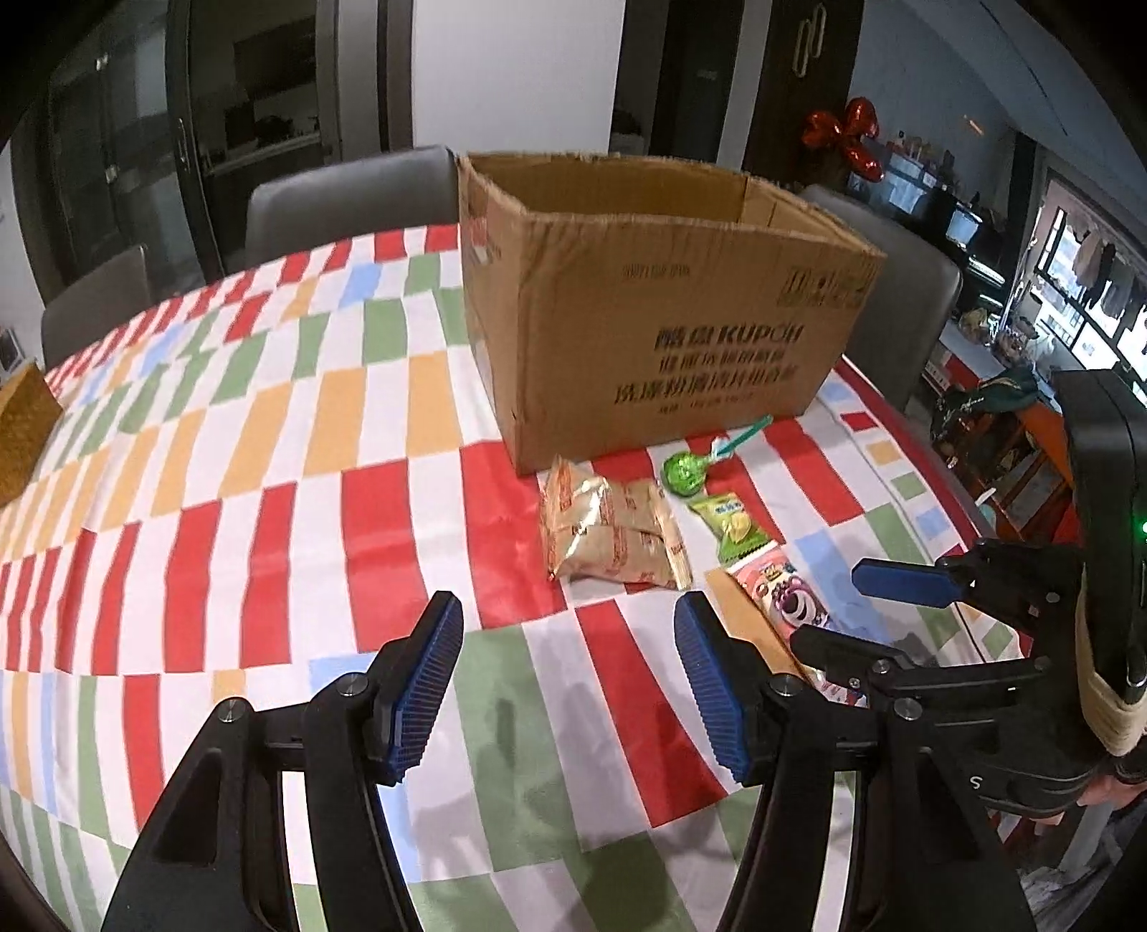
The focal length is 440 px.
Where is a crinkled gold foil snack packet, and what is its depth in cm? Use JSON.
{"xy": [610, 535], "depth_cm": 19.6}
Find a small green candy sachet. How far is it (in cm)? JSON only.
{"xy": [732, 528], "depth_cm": 22.7}
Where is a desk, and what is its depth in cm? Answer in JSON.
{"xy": [216, 445], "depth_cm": 25.4}
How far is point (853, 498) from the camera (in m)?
0.266
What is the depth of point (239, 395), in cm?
28.8
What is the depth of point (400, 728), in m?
0.070
